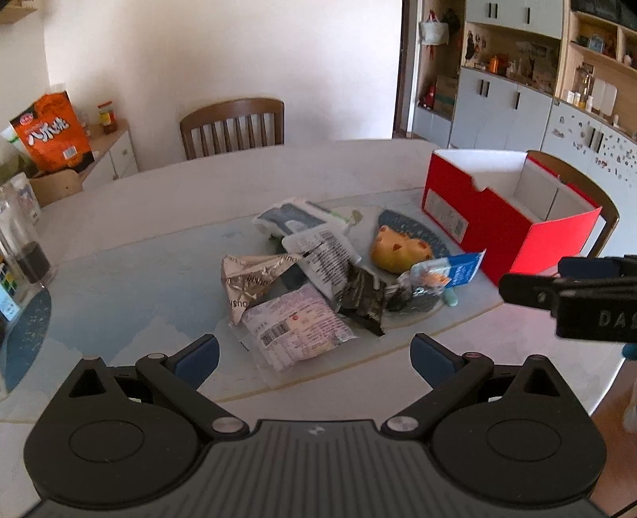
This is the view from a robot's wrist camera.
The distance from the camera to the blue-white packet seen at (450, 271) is 31.2 cm.
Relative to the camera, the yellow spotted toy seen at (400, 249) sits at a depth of 33.5 cm.
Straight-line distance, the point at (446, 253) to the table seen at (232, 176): 43.0 cm.
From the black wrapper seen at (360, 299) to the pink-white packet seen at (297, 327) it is 6.9 cm.
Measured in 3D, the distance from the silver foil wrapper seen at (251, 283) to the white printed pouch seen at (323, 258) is 8.4 cm.
